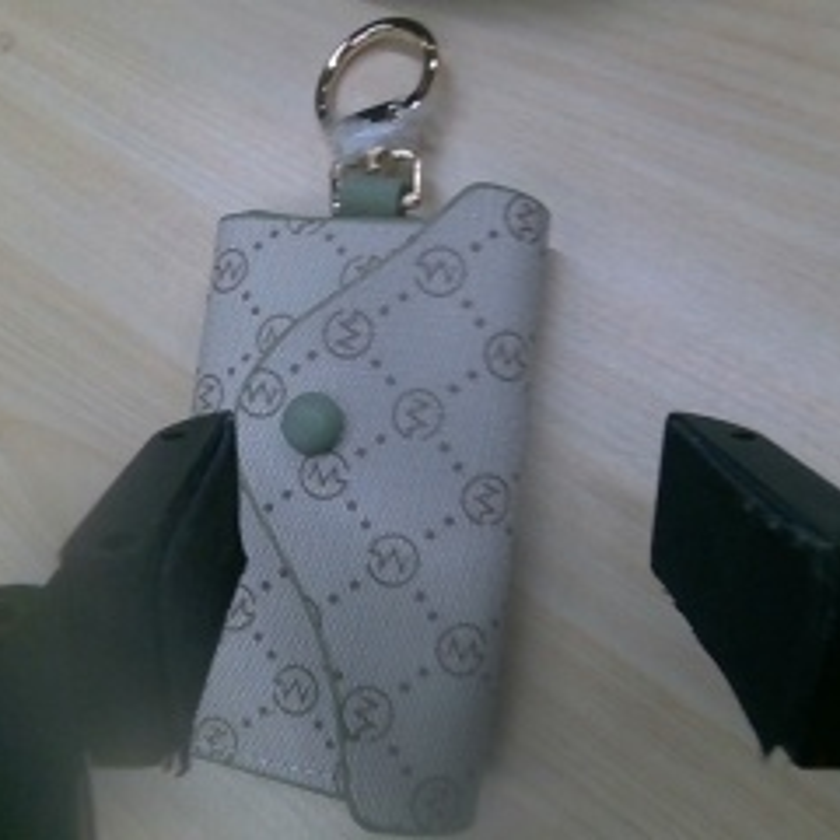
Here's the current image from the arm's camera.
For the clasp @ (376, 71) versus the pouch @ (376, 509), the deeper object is the clasp.
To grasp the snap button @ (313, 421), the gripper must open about 10mm.
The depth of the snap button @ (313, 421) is 126mm.
